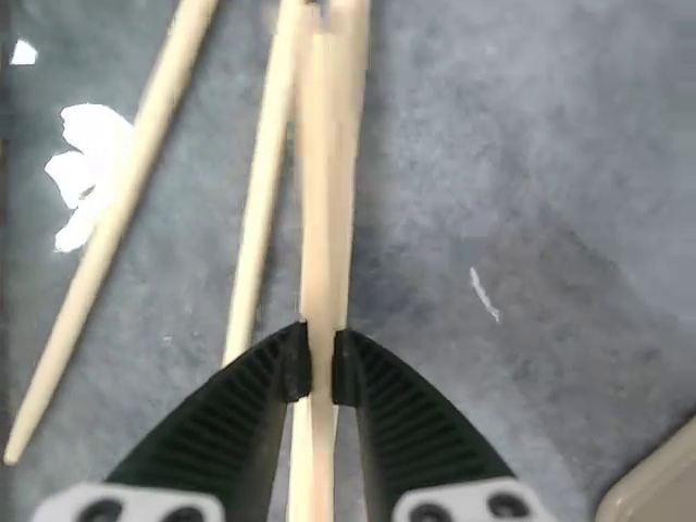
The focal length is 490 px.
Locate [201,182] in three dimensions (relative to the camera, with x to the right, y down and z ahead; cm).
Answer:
(-3.5, -1.9, 12.3)

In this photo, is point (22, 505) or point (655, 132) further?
point (22, 505)

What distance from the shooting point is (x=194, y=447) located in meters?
0.09

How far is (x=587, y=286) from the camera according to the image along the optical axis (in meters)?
0.13

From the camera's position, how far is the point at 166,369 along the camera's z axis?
0.452ft

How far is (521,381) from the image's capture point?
0.14 m

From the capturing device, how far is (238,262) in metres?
0.13

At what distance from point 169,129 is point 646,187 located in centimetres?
11.8

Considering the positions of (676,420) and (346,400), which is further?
(676,420)

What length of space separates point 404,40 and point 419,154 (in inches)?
1.02

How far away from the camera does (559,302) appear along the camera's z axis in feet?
0.44

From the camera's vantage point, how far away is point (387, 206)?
12.4 centimetres

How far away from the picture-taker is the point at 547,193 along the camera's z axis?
0.407ft

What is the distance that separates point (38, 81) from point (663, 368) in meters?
0.18

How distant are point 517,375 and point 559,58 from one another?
8.3 centimetres

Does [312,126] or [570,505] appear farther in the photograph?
[570,505]

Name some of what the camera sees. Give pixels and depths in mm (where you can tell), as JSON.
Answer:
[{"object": "white scrap", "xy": [86, 163], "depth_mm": 121}, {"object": "held chopstick", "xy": [323, 196]}]

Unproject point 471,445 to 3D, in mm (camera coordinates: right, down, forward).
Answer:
(23, 33, 88)
